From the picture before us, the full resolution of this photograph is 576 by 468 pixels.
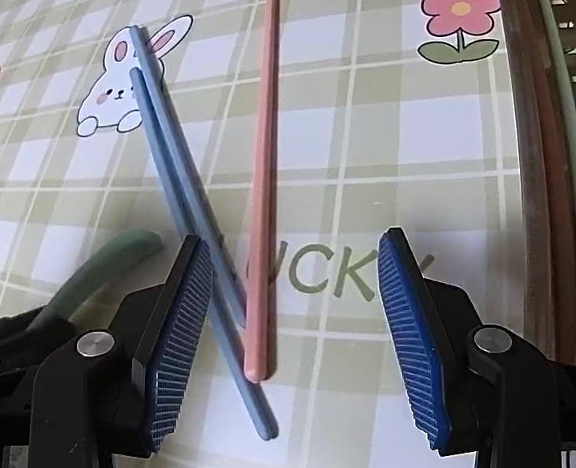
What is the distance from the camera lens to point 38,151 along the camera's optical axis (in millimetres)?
302

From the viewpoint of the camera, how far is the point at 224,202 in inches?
8.88

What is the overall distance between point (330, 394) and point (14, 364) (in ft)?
0.431

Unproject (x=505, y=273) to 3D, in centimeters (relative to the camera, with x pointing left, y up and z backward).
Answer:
(-7.7, -1.7, -16.5)

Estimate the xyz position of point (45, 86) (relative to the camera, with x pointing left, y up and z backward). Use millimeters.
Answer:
(187, 105, -334)

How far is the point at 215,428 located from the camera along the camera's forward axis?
186 mm

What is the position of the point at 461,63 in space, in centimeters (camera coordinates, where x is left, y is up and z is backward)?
(-7.9, 7.4, -20.4)

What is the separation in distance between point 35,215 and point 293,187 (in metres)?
0.169

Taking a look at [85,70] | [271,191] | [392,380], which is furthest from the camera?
[85,70]

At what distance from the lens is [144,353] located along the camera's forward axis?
0.081 m

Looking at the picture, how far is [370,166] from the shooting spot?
0.203 metres

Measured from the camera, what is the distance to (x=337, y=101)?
0.729 feet

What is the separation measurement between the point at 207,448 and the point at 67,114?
0.235 m

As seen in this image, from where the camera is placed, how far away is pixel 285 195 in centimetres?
21.4

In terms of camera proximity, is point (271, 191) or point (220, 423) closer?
point (220, 423)

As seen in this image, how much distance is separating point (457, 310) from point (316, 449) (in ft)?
0.336

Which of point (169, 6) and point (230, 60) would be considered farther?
point (169, 6)

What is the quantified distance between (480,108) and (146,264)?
0.166 meters

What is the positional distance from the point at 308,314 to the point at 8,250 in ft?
0.659

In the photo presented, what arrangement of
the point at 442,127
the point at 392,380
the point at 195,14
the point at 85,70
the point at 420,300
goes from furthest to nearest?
the point at 85,70 > the point at 195,14 > the point at 442,127 > the point at 392,380 > the point at 420,300

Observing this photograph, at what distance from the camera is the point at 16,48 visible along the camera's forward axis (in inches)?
15.30

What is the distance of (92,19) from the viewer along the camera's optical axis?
13.71 inches

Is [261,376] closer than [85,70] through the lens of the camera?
Yes
